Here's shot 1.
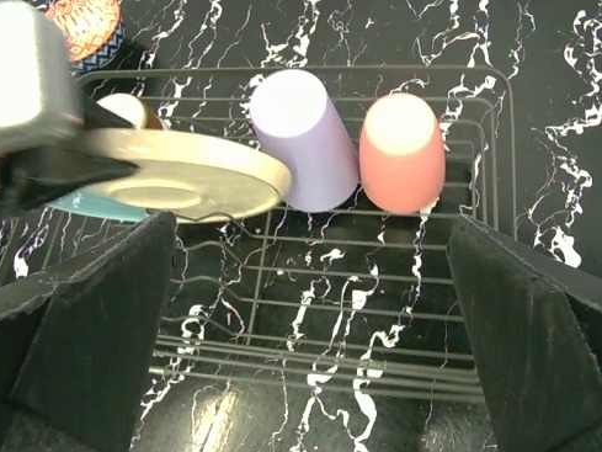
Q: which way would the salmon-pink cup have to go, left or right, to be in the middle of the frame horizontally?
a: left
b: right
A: a
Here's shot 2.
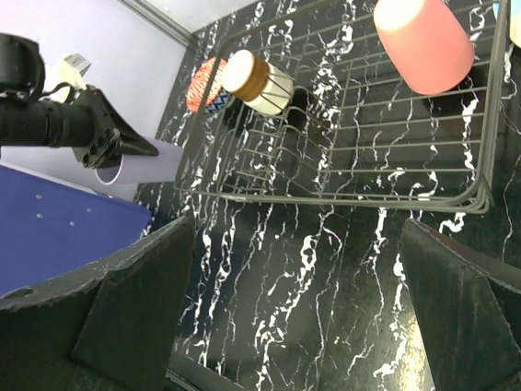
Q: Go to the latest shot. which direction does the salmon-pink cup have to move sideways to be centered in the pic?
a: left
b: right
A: a
